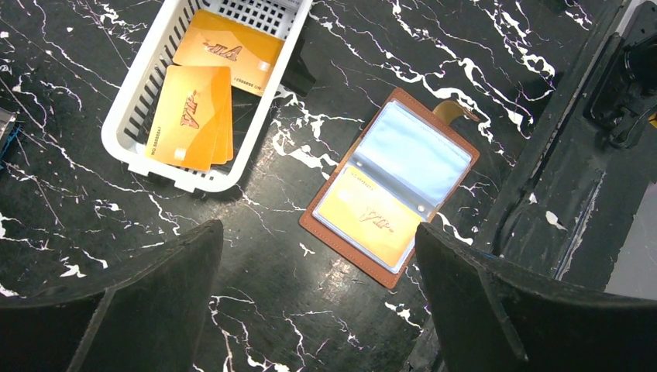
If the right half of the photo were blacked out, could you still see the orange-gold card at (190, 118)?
yes

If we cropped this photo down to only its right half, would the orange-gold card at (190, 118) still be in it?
no

